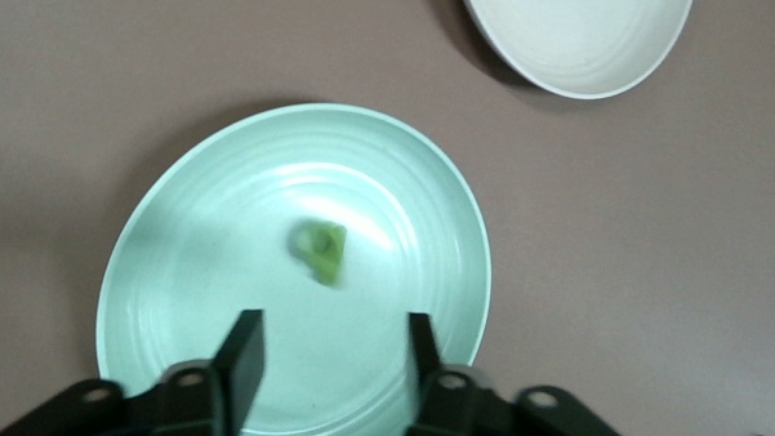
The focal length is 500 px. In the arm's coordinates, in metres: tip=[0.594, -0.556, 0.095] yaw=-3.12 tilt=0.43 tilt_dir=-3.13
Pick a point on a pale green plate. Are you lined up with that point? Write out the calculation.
Pale green plate: at (200, 256)
Where the gripper would land: (267, 275)
Gap right in the picture ~ -0.031 m
Gap up in the picture ~ 0.014 m
Picture right, in the arm's axes = (cos(yaw), sin(yaw)) = (cos(-3.12), sin(-3.12)) = (-1.000, -0.022)
Picture up, in the arm's axes = (-sin(yaw), cos(yaw)) = (0.022, -1.000)
Move = gap right * picture right + gap up * picture up = -0.031 * (-1.000, -0.022) + 0.014 * (0.022, -1.000) = (0.031, -0.013) m
Goal = tip + move = (0.594, -0.556) + (0.031, -0.013) = (0.625, -0.569) m
Distance to move = sqrt(0.031**2 + (-0.013)**2) = 0.034 m
Lined up (within 0.02 m)? 0.034 >= 0.02, so no
